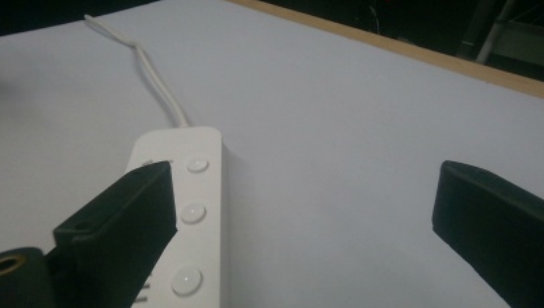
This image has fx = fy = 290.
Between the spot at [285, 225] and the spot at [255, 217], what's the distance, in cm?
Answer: approx. 2.2 cm
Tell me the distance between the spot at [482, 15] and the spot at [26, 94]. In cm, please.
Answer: approx. 188.5 cm
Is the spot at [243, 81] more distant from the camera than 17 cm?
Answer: yes
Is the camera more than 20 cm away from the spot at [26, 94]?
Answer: yes
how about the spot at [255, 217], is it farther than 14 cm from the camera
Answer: yes
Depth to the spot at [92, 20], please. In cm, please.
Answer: approx. 51.3 cm
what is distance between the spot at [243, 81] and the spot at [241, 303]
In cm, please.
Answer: approx. 26.3 cm
